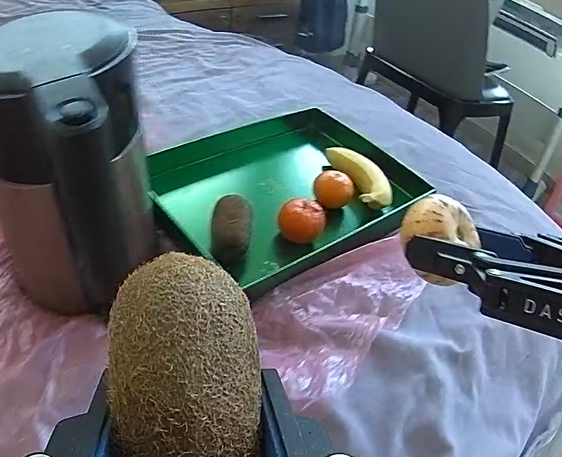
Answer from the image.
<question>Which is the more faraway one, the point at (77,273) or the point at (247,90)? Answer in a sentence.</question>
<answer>That would be the point at (247,90).</answer>
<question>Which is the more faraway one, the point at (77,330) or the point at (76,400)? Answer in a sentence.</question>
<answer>That would be the point at (77,330).</answer>
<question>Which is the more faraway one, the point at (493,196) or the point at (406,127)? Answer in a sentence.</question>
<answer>That would be the point at (406,127).</answer>
